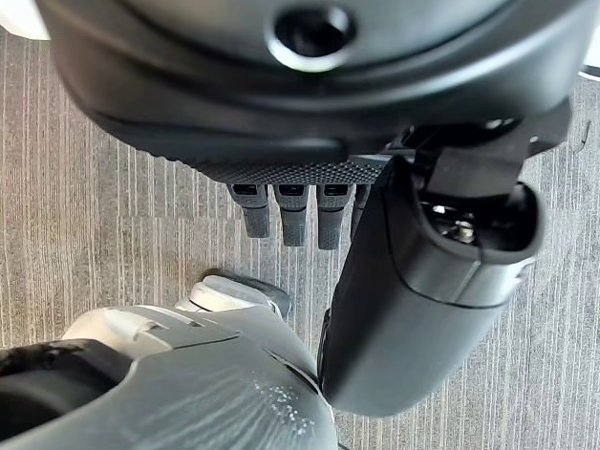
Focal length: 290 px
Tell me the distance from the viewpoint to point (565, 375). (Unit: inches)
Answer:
25.9 inches
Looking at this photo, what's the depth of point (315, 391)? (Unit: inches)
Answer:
5.5 inches
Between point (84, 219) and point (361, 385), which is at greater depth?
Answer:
Point (84, 219)
